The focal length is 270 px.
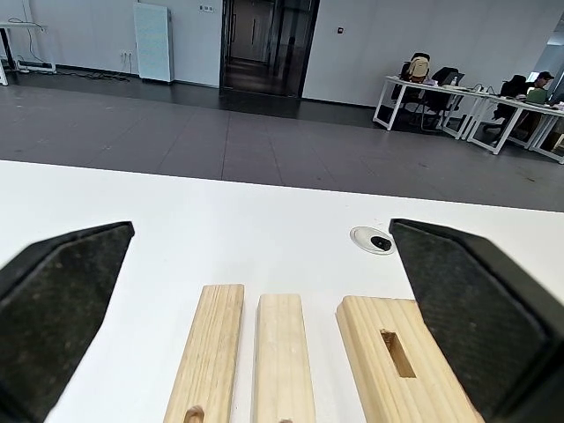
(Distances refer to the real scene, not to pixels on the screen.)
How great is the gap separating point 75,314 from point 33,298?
1.5cm

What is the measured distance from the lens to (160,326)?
220 mm

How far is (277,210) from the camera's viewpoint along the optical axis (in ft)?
1.373

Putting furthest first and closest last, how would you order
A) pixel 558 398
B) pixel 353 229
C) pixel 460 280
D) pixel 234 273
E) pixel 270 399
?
pixel 353 229 → pixel 234 273 → pixel 270 399 → pixel 460 280 → pixel 558 398

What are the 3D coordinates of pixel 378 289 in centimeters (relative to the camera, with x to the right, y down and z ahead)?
(11.2, 7.5, 30.0)

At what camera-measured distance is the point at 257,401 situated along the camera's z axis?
172 millimetres

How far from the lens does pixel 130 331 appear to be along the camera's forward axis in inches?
8.38

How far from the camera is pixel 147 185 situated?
0.425m

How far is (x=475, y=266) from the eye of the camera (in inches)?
2.29

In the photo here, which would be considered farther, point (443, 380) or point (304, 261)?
point (304, 261)

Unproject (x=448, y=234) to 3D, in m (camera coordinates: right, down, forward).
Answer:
(0.044, 0.003, 0.068)

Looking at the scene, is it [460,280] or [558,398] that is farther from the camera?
[460,280]

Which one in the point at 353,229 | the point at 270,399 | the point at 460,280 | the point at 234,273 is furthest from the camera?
the point at 353,229

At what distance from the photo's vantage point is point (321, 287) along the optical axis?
0.946 feet

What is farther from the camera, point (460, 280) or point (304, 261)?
point (304, 261)

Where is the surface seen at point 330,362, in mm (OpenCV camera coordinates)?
(42, 113, 215)

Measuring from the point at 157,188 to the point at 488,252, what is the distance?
0.438 meters

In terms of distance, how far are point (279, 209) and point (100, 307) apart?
35.0cm

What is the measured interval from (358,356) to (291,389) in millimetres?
62

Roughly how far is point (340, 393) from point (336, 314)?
73 millimetres

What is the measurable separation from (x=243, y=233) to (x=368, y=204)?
24.7 centimetres

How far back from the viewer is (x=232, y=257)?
1.022ft

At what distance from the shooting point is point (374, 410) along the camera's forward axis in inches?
7.00
